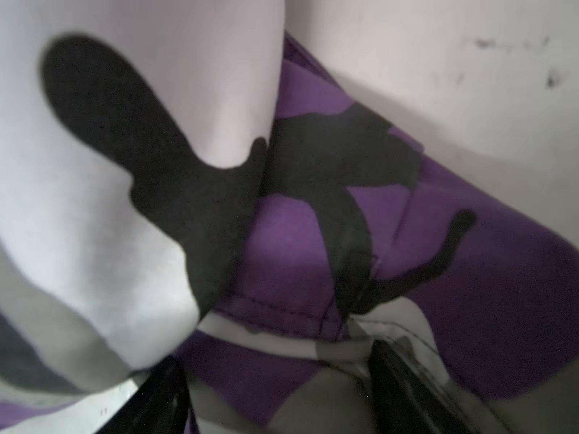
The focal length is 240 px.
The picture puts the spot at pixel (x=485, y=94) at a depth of 9.9 cm.
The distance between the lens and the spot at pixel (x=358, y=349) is 9.1 cm.
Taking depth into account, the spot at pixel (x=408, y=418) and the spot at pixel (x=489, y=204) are 7.2 cm apart.
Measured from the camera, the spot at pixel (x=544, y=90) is 9.6 cm away.
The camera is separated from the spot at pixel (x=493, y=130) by 9.8 cm.
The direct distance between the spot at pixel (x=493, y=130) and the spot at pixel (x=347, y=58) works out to 6.4 cm.
